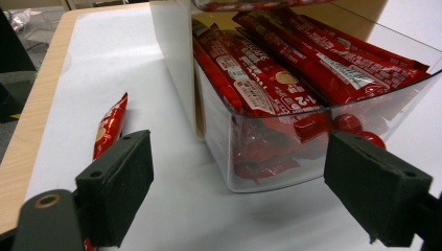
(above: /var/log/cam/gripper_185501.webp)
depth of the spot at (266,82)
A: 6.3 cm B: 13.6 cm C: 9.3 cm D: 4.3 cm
B

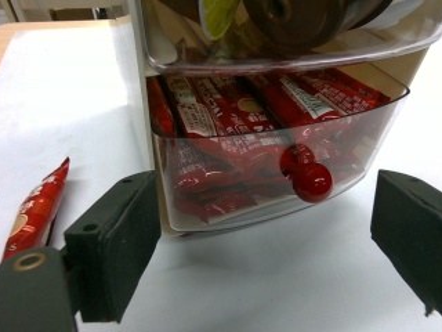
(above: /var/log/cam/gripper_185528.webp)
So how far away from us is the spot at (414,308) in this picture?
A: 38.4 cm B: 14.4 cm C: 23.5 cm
B

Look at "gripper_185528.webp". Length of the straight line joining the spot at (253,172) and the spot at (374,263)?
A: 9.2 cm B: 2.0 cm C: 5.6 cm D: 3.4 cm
A

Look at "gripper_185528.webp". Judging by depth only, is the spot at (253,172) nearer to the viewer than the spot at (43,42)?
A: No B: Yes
B

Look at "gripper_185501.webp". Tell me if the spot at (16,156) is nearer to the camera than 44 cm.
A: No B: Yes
B

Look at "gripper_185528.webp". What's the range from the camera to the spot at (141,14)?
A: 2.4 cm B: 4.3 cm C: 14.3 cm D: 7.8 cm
D

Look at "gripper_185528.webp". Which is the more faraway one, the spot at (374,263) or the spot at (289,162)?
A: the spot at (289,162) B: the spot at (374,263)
B

